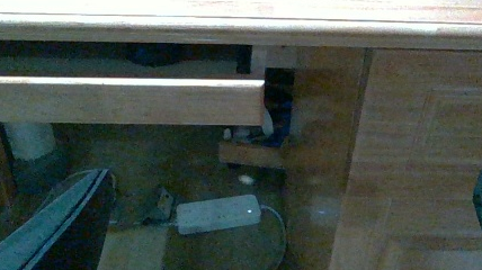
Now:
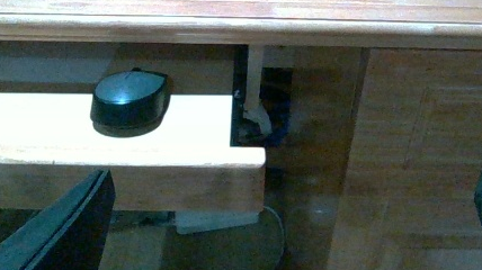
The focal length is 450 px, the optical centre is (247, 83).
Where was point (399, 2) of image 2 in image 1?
[402, 3]
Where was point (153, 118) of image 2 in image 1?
moved
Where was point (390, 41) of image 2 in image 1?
[393, 41]
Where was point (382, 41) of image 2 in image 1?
[386, 41]
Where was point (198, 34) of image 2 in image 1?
[202, 34]
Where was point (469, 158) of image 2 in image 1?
[472, 159]
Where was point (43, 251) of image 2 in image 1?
on the gripper
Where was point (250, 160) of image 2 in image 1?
moved
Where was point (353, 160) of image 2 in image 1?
[356, 161]
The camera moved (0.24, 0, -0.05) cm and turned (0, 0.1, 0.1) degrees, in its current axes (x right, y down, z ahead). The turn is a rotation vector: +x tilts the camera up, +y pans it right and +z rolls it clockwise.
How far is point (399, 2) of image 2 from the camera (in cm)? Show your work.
In image 1: (402, 3)
Lens distortion: small
With the camera's turn undone = (402, 3) rotated by (0, -0.1, -0.1) degrees = (401, 3)
Parallax in x = 401 - 399 = 2 px, too small to triangulate
Estimated depth ≈ 43.8 cm
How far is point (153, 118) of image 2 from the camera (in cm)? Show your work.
In image 1: it moved, so can't triangulate
Estimated depth ≈ 37.5 cm
